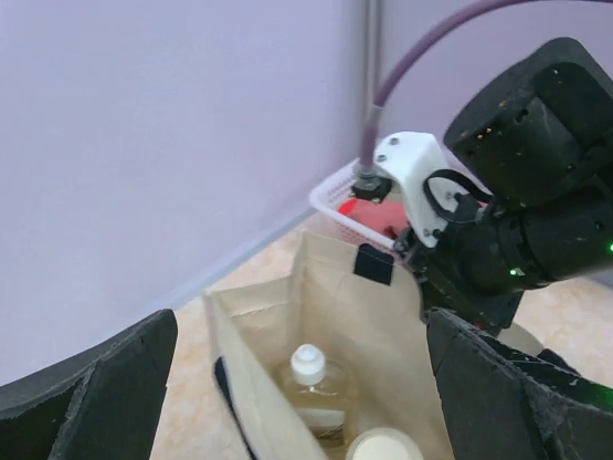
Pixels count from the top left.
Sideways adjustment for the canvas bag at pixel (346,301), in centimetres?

Measured sideways from the fingers, the position of the canvas bag at pixel (346,301) is 4.3 centimetres to the right.

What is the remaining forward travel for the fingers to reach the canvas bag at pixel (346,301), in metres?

Ignoring sideways offset, the canvas bag at pixel (346,301) is ahead of the fingertips along the gripper's pointing direction by 0.167 metres.

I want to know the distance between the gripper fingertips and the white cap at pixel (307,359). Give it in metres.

From the fingertips, the distance to the white cap at pixel (307,359) comes to 0.236 metres.

